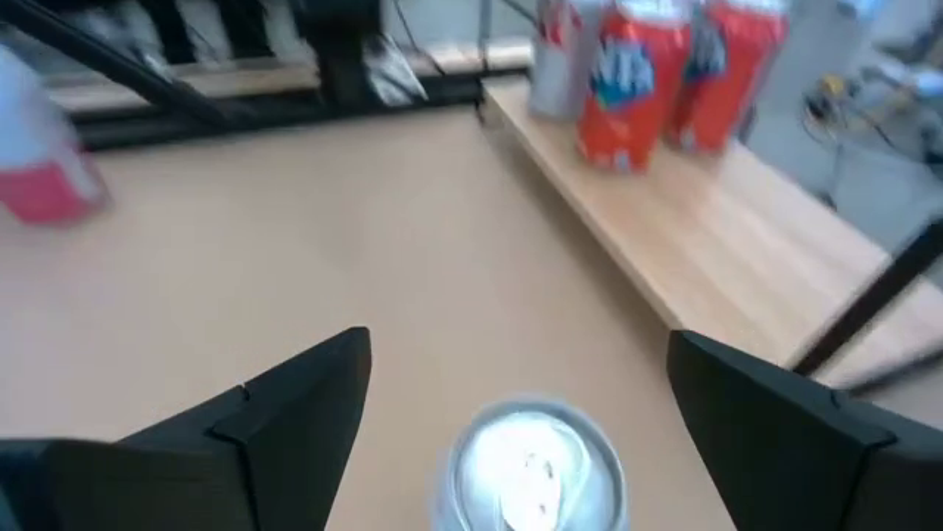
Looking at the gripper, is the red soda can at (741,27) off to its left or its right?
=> It's right for the red soda can at (741,27).
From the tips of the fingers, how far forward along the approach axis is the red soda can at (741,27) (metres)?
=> Looks like 0.298 m.
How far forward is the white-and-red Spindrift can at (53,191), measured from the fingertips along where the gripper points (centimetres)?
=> I'd say 26.5 cm.
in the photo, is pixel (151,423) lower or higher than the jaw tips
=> In the photo, pixel (151,423) appears lower than the jaw tips.
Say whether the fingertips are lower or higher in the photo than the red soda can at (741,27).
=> In the photo, the fingertips appear lower than the red soda can at (741,27).
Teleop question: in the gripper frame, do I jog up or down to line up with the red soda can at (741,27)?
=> The gripper should go up.
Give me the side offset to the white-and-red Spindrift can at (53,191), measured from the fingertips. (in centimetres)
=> Roughly 33.6 cm to the left.
